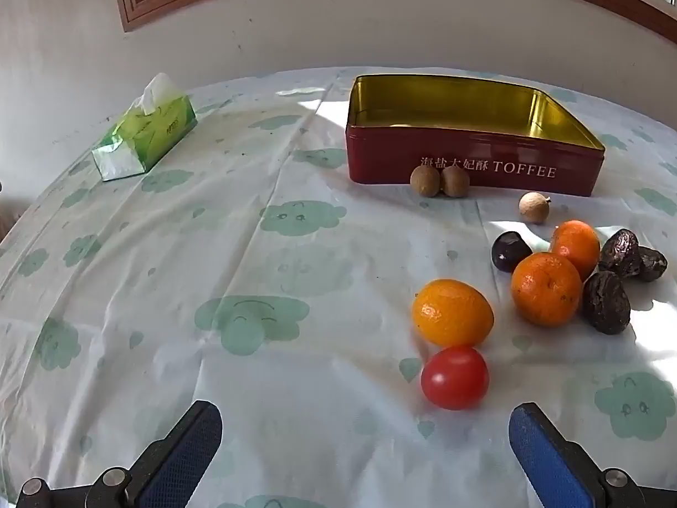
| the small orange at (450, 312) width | 1.6 inches |
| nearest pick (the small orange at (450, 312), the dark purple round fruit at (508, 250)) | The small orange |
